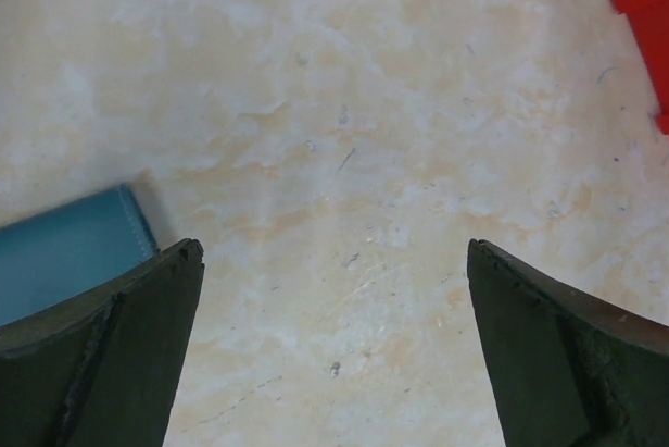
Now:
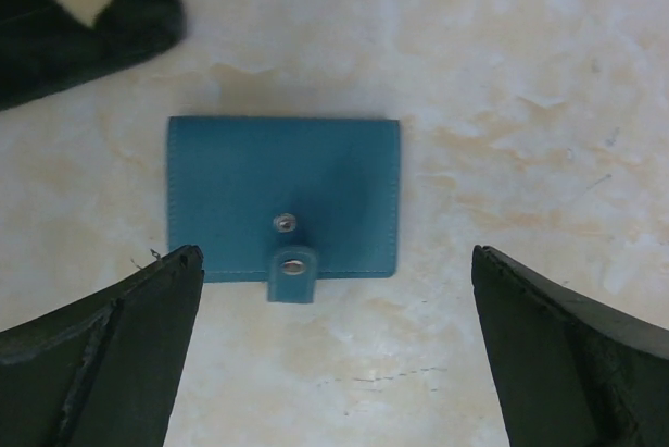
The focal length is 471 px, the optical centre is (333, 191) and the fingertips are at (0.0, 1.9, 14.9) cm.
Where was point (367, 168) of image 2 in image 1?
[111, 238]
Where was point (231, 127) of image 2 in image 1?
out of view
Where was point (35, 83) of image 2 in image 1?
out of view
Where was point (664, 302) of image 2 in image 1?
[448, 234]
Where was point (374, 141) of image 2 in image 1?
[108, 212]
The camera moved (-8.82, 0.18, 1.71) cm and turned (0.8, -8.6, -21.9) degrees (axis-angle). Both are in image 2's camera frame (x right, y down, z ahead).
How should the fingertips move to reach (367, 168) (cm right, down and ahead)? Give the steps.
Match in image 1: (111, 238)
Lens distortion: small
Corrected for the turn = (111, 238) rotated by (-0.8, 8.6, 21.9) degrees = (188, 173)
Parallax in x = 188 - 367 = -179 px
Pixels from centre = 188 - 333 = -145 px
Depth = (focal length · move right - pixels from centre · move ahead) / parallax = (471 · (-8.82) - (-145) · 1.71) / (-179) = (-4154.22 - (-247.95)) / (-179) = -3906.27 / (-179) = 21.8 cm
Right of the camera = (x - centre x) · depth / focal length = (367 - 333) · 21.8 / 471 = 1.6 cm
Down from the camera = (y - centre y) · depth / focal length = (168 - 191) · 21.8 / 471 = -1.1 cm
Offset = (right, down, depth) - fingertips = (1.6, -1.1, 21.8) - (0.0, 1.9, 14.9) = (1.6, -3.0, 6.9) cm
Between the fingers? no
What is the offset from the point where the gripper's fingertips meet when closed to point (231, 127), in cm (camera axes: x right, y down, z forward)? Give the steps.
Match in image 1: out of view, so can't triangulate
Depth ≈ 20.7 cm
Right of the camera = (x - centre x) · depth / focal length = (231 - 333) · 20.7 / 471 = -4.5 cm
Down from the camera = (y - centre y) · depth / focal length = (127 - 191) · 20.7 / 471 = -2.8 cm
Offset = (right, down, depth) - fingertips = (-4.5, -2.8, 20.7) - (0.0, 1.9, 14.9) = (-4.5, -4.7, 5.8) cm
Between the fingers? no
